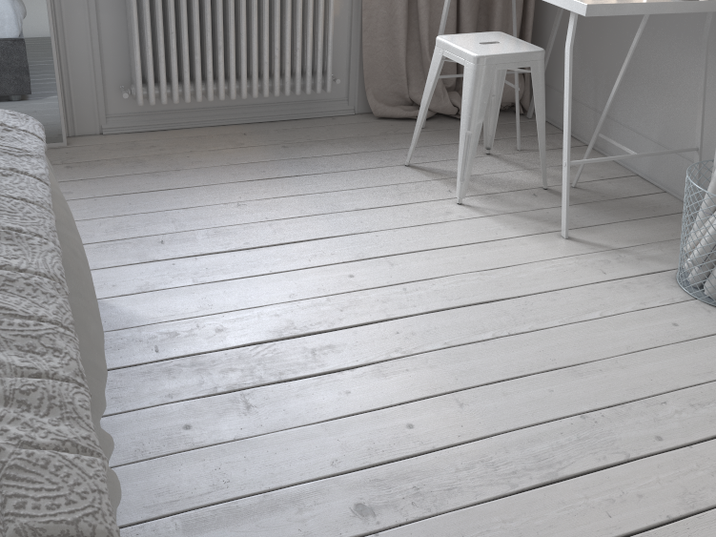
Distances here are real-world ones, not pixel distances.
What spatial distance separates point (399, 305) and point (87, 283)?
1059 millimetres

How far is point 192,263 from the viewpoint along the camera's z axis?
258 cm

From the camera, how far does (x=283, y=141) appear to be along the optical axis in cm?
353

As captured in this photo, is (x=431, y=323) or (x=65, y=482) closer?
(x=65, y=482)

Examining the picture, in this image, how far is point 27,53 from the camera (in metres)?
3.18

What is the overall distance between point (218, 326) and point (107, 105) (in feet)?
5.25

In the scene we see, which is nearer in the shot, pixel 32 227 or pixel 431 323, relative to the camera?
pixel 32 227

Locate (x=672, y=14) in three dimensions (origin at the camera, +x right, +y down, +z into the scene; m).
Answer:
(1.17, -0.95, 3.09)

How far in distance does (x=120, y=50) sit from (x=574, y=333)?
217 centimetres

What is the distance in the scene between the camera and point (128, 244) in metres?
2.67

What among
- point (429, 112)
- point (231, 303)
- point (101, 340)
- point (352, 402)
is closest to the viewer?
point (101, 340)

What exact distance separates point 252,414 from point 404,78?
7.20 feet

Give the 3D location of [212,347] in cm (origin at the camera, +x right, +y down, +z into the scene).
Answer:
(-37, 20, 220)

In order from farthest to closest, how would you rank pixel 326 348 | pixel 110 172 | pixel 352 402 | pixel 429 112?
pixel 429 112 → pixel 110 172 → pixel 326 348 → pixel 352 402

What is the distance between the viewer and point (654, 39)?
320 centimetres

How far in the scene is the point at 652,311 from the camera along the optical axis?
8.05 feet

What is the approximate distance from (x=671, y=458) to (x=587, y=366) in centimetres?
36

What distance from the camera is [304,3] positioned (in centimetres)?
350

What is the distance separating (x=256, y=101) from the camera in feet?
12.2

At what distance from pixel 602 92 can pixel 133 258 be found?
209cm

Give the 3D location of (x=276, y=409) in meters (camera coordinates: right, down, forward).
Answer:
(-0.19, 0.33, 2.00)

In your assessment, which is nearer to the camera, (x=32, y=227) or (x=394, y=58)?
(x=32, y=227)

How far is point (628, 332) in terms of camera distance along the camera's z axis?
7.72 feet
